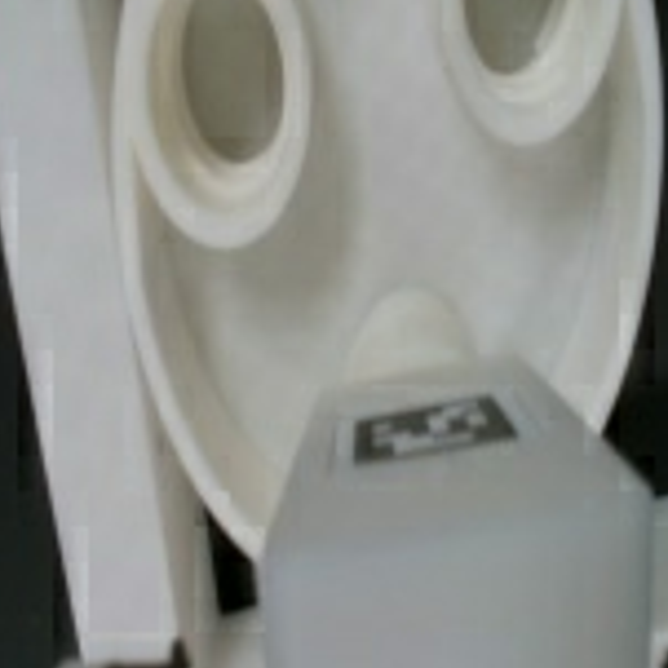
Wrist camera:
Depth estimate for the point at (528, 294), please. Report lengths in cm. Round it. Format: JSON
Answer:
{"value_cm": 16}
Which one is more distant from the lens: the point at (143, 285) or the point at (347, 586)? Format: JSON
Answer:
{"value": "point at (143, 285)"}
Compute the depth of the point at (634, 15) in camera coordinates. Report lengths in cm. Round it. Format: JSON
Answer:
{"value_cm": 12}
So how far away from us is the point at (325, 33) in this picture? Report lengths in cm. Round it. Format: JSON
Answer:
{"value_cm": 15}
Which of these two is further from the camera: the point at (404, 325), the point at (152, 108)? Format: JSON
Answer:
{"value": "point at (404, 325)"}
